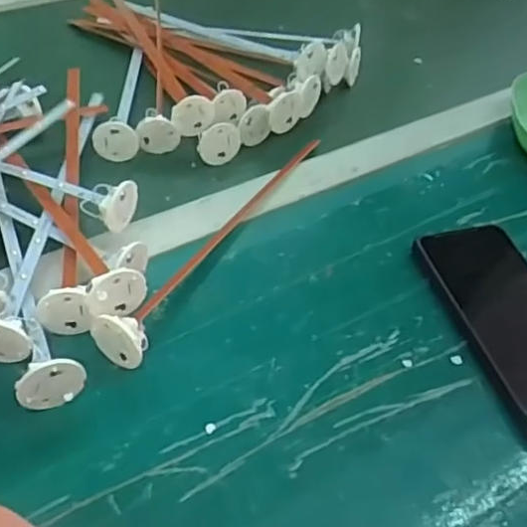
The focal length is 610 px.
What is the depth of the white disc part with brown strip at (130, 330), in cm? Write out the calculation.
Edges: (316, 140), (130, 370)
Actual span ≈ 22.2 cm
Apparent span = √((316 - 130)² + (370 - 140)²) = 296 px
Distance from the camera = focal length × actual span / apparent span = 610 × 22.2 / 296 = 45.8 cm
